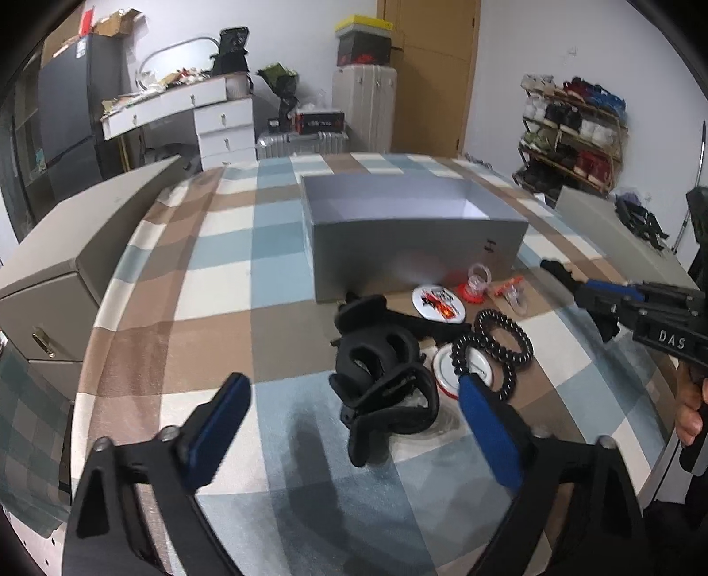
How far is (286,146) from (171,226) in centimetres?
111.9

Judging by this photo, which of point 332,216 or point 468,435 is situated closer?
point 468,435

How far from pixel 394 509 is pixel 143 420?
0.492 ft

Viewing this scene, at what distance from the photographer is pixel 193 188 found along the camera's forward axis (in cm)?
36.4

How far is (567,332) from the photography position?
0.616 feet

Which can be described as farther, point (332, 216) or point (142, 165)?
point (142, 165)

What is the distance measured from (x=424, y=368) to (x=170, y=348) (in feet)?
0.54

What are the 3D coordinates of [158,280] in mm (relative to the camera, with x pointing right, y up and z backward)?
(-183, 21, -206)

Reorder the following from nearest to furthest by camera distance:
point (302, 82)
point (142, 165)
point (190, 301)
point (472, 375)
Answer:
1. point (472, 375)
2. point (190, 301)
3. point (142, 165)
4. point (302, 82)

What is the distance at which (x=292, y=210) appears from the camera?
0.31m

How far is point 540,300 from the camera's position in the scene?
8.52 inches

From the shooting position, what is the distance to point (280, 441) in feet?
0.41

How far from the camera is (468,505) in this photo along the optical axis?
0.10m

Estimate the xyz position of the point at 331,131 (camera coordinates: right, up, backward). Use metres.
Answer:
(-0.116, 0.862, -1.180)

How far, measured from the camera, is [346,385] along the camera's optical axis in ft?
0.41

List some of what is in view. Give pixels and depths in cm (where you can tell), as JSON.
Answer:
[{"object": "clip", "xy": [558, 270], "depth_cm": 17.9}, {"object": "shoe rack", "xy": [575, 133]}, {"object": "plaid cloth", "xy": [199, 275], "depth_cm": 21.4}, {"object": "box", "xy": [416, 248], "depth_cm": 18.4}, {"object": "round badge", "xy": [438, 304], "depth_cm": 19.4}]

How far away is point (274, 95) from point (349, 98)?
0.59m

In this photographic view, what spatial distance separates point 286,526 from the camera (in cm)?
9.2
